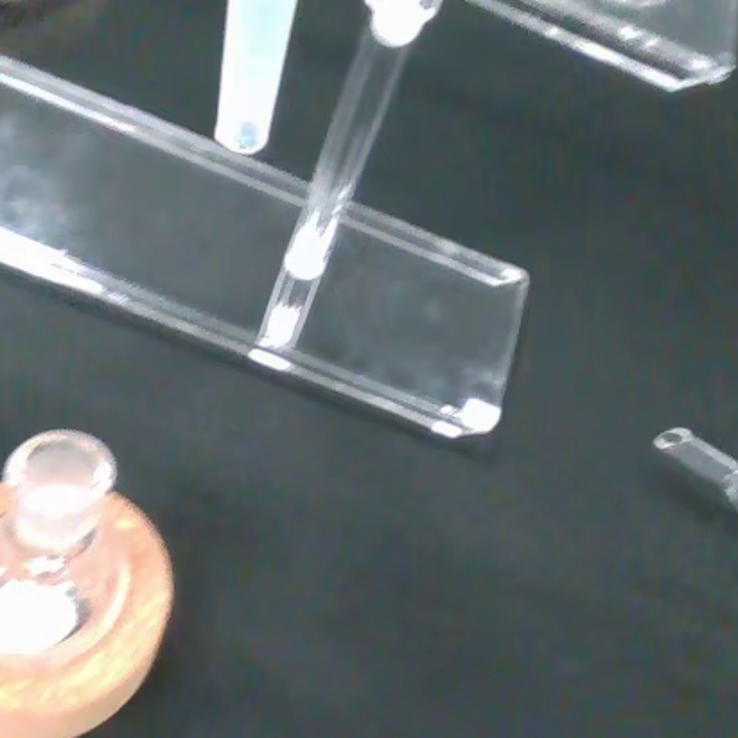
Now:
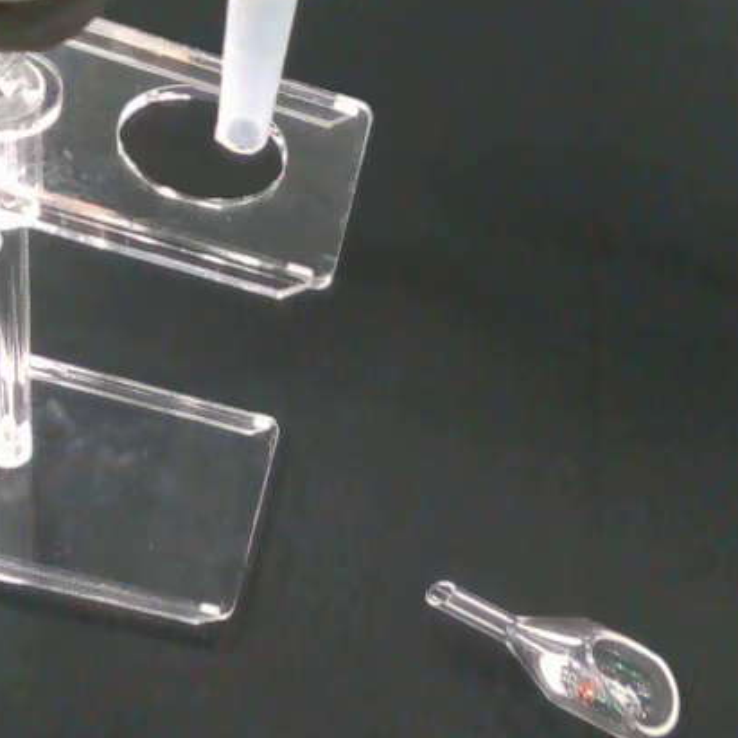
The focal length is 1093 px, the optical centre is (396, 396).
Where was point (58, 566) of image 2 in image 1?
[346, 368]
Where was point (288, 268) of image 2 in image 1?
[689, 60]
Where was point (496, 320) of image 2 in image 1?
[707, 220]
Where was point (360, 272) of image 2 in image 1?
[587, 161]
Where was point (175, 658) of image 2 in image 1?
[444, 457]
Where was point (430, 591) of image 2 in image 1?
[660, 436]
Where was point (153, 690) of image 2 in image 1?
[428, 480]
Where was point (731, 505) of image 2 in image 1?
out of view
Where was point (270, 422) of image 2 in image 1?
[520, 275]
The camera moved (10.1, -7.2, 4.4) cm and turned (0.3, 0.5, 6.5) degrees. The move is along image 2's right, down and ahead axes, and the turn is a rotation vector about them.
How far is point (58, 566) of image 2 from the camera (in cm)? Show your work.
In image 1: (346, 368)
Lens distortion: small
Without the rotation = (346, 368) rotated by (-0.3, -0.5, -6.5) degrees = (334, 380)
Shift in x = 334 − 58 = 276 px
Pixels from centre = 334 − 396 = -62 px
Depth = (focal length × move right − pixels from centre × move ahead) / shift = (1093 × 10.1 − (-62) × 4.4) / 276 = (11039.3 − (-272.8)) / 276 = 11312.1 / 276 = 41.0 cm
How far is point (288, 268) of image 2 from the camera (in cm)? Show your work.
In image 1: (689, 60)
Lens distortion: small
Without the rotation = (689, 60) rotated by (-0.3, -0.5, -6.5) degrees = (639, 37)
Shift in x = 639 − 288 = 351 px
Pixels from centre = 639 − 396 = 243 px
Depth = (focal length × move right − pixels from centre × move ahead) / shift = (1093 × 10.1 − 243 × 4.4) / 351 = (11039.3 − 1069.2) / 351 = 9970.1 / 351 = 28.4 cm
